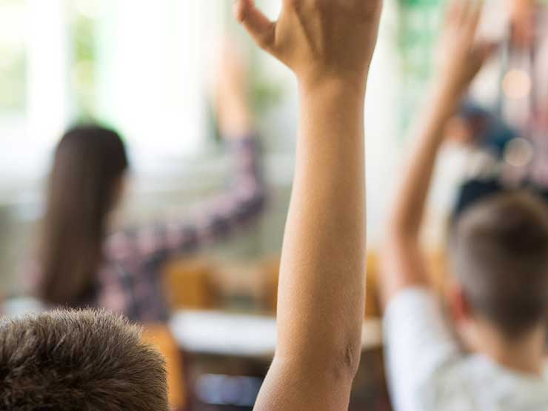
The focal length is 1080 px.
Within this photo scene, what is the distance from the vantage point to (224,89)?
2.76m

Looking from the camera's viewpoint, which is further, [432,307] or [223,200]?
[223,200]

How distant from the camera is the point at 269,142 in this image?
6.93 metres

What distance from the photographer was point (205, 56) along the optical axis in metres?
6.73

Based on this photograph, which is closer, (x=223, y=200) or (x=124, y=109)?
(x=223, y=200)

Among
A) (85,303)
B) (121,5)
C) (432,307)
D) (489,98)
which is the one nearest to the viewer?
(432,307)

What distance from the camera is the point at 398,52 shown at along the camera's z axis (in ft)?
20.1

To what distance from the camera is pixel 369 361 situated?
4.66m

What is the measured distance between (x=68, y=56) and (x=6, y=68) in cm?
37

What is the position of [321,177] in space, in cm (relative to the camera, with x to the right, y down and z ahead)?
(3, -2, 77)

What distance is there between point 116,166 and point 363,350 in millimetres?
1779

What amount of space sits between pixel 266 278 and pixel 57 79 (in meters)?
1.62

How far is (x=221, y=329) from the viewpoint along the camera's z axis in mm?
3861

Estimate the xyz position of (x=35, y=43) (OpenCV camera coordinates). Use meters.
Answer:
(-1.19, -0.81, 5.57)

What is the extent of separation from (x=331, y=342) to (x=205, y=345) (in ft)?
9.65

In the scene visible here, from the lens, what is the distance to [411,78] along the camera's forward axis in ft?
20.0

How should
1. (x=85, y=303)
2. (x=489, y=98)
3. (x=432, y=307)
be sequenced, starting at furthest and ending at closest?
(x=489, y=98) → (x=85, y=303) → (x=432, y=307)

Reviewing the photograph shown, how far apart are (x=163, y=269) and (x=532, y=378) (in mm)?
1528

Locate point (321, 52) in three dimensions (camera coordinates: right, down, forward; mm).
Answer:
(34, -108, 758)

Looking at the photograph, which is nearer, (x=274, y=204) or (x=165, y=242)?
(x=165, y=242)

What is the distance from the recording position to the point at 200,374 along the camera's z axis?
14.8 feet

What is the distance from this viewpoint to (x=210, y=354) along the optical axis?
3.79 meters

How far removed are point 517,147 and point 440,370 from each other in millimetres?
2326
